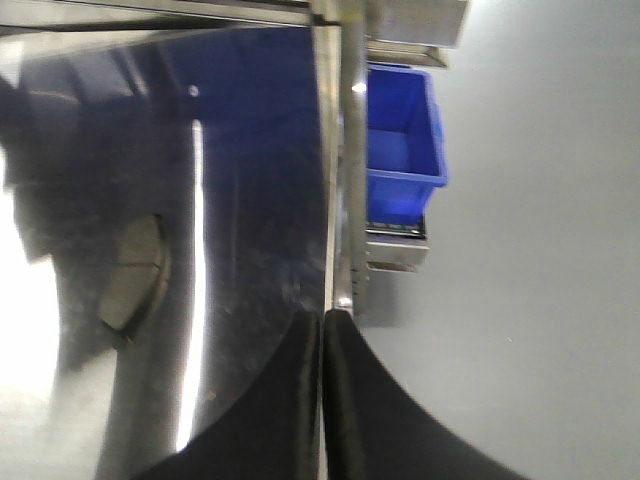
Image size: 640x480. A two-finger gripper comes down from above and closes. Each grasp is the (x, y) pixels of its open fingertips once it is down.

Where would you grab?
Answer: [[108, 266], [180, 271]]

